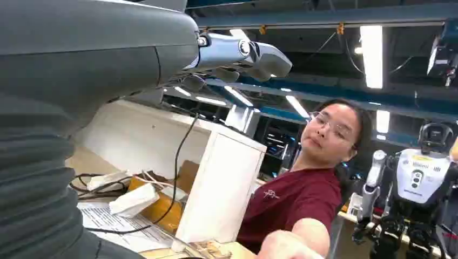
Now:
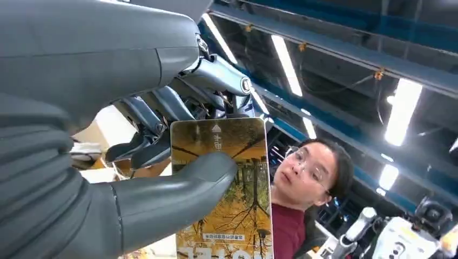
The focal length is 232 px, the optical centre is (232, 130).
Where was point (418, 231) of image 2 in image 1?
[428, 153]
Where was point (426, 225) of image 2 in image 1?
[433, 146]
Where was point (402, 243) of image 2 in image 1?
[419, 169]
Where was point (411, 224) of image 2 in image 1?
[420, 150]
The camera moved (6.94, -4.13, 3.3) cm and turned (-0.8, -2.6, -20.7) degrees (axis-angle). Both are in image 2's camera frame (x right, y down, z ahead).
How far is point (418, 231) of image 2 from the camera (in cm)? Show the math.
Same point in image 1: (428, 153)
Lens distortion: small
Without the rotation = (428, 153) rotated by (0.8, 2.6, 20.7) degrees = (425, 223)
Parallax in y = 223 - 231 = -8 px, too small to triangulate
Depth: about 138.7 cm
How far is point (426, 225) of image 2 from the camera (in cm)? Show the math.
Same point in image 1: (433, 146)
Lens distortion: small
Without the rotation = (433, 146) rotated by (0.8, 2.6, 20.7) degrees = (432, 218)
Parallax in y = 218 - 225 = -7 px, too small to triangulate
Depth: about 140.4 cm
